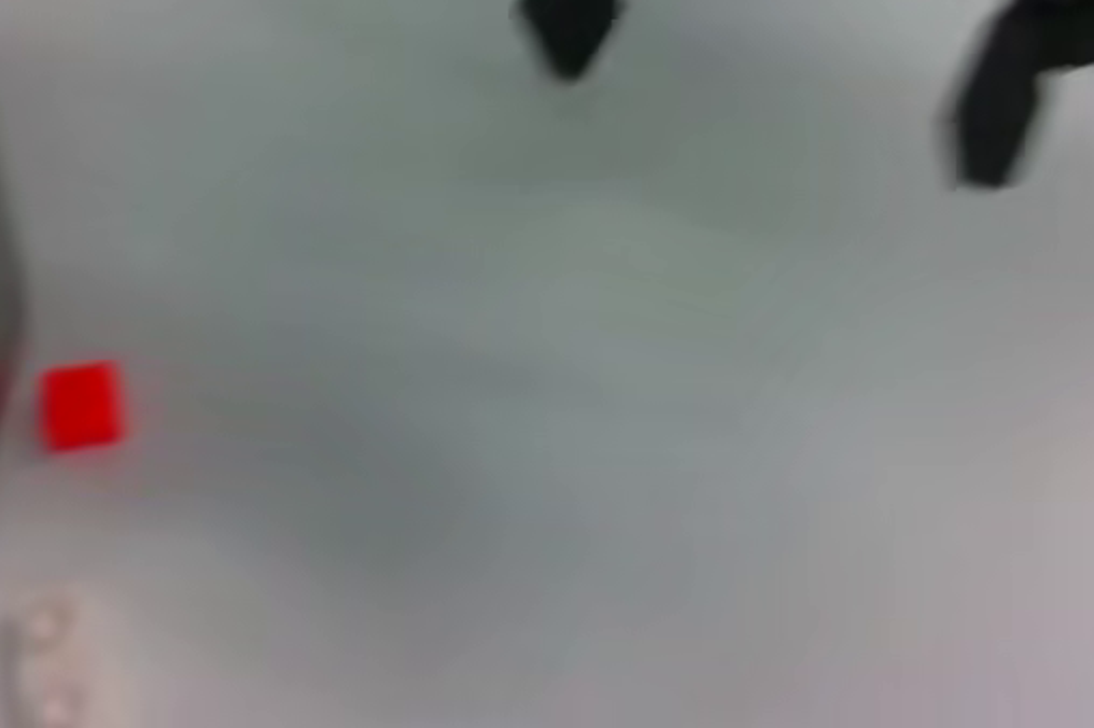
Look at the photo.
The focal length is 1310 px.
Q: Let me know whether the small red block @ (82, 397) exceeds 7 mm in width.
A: Yes.
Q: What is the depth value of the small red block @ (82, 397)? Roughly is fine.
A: Roughly 28 cm from the viewpoint.
